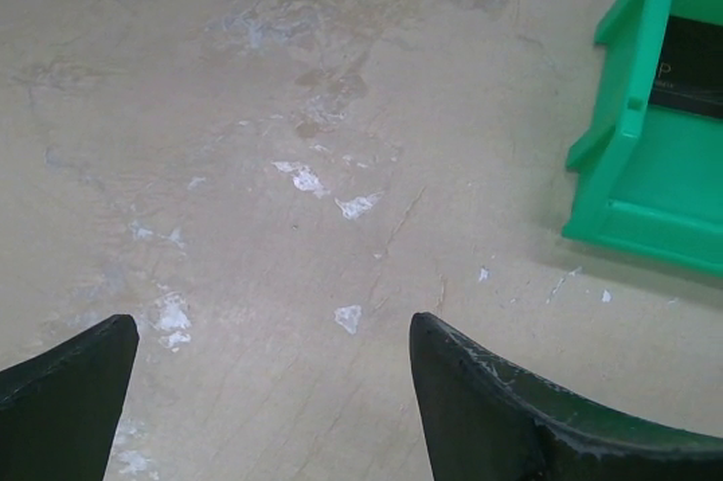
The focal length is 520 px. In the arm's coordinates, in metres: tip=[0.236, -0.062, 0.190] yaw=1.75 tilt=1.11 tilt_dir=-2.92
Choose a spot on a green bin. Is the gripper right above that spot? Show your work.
Green bin: pixel (647, 160)
Where the gripper would land: (311, 358)
Gap right in the picture ~ 0.210 m
Gap up in the picture ~ 0.115 m
Picture right, in the arm's axes = (cos(yaw), sin(yaw)) = (cos(1.75), sin(1.75)) = (-0.178, 0.984)
Picture up, in the arm's axes = (-sin(yaw), cos(yaw)) = (-0.984, -0.178)
Move = gap right * picture right + gap up * picture up = 0.210 * (-0.178, 0.984) + 0.115 * (-0.984, -0.178) = (-0.151, 0.186) m
New position = tip + move = (0.236, -0.062) + (-0.151, 0.186) = (0.085, 0.124) m
Length of the move = sqrt((-0.151)**2 + 0.186**2) = 0.240 m
Lined up (within 0.02 m)? 0.240 >= 0.02, so no
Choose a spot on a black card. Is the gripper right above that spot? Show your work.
Black card: pixel (688, 82)
Where the gripper would land: (311, 358)
Gap right in the picture ~ 0.239 m
Gap up in the picture ~ 0.163 m
Picture right, in the arm's axes = (cos(yaw), sin(yaw)) = (cos(1.75), sin(1.75)) = (-0.178, 0.984)
Picture up, in the arm's axes = (-sin(yaw), cos(yaw)) = (-0.984, -0.178)
Move = gap right * picture right + gap up * picture up = 0.239 * (-0.178, 0.984) + 0.163 * (-0.984, -0.178) = (-0.203, 0.206) m
New position = tip + move = (0.236, -0.062) + (-0.203, 0.206) = (0.033, 0.144) m
Length of the move = sqrt((-0.203)**2 + 0.206**2) = 0.289 m
Lined up (within 0.02 m)? 0.289 >= 0.02, so no
